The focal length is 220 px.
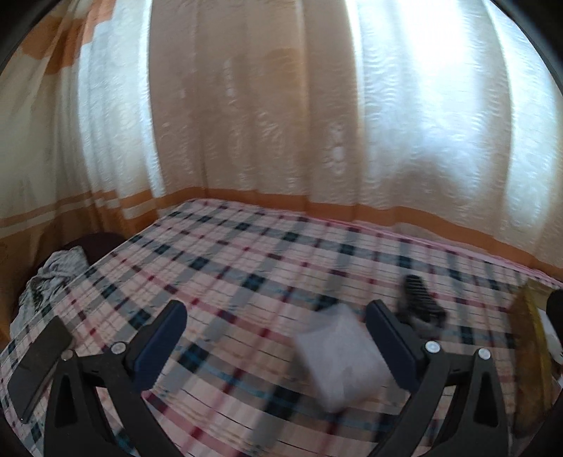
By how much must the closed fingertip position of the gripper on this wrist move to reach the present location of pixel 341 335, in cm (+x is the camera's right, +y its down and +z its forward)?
(5.0, 3.7, 1.6)

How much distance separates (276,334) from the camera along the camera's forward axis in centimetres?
17.9

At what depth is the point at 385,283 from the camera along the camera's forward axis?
225 mm

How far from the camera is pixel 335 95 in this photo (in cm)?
24.1

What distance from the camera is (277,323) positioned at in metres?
0.189

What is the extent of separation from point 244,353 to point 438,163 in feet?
1.221

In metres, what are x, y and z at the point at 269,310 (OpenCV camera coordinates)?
(-0.006, 0.069, 0.202)

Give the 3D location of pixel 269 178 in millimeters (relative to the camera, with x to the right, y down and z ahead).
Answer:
(-10, -113, 380)

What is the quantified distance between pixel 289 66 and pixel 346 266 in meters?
0.306

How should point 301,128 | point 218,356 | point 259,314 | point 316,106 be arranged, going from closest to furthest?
point 218,356 → point 259,314 → point 316,106 → point 301,128

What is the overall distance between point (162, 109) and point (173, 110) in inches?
1.10

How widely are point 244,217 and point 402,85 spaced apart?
1.117 feet

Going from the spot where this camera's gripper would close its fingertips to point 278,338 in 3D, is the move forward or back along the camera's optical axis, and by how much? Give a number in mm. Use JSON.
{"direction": "forward", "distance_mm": 45}

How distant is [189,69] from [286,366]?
0.493 m

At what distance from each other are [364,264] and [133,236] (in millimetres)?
384

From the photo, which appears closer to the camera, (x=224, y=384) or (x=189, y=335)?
(x=224, y=384)

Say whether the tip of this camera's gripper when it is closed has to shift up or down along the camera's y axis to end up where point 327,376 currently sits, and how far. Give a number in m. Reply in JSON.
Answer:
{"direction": "down", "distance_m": 0.057}

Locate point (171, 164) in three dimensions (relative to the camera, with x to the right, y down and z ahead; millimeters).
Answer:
(-233, -170, 420)

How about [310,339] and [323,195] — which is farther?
[323,195]

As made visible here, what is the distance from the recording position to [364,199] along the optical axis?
0.319 meters

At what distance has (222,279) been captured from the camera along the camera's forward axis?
0.791 feet

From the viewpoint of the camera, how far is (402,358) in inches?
2.53

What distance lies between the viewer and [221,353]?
0.161 meters

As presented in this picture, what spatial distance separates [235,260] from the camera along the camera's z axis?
0.271 metres

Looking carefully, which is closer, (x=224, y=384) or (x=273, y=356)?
(x=224, y=384)

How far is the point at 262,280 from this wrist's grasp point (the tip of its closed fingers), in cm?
11.0

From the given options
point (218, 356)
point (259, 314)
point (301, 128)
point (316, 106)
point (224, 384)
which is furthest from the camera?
point (301, 128)
